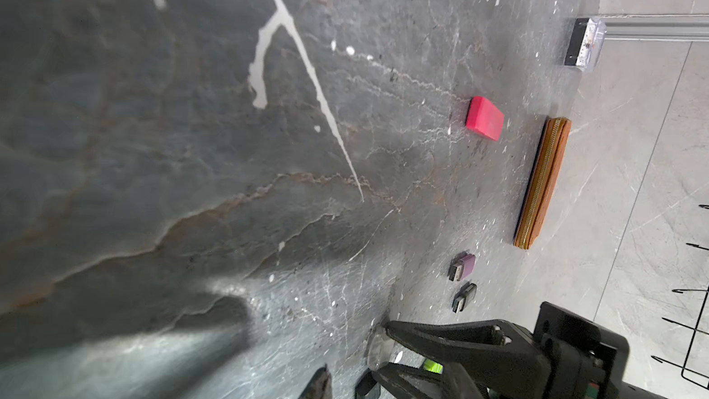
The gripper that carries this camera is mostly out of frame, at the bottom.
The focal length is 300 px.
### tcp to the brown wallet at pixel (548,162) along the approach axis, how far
0.359 m

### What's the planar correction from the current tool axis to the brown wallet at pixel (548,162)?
Right 0.230 m, down 0.045 m

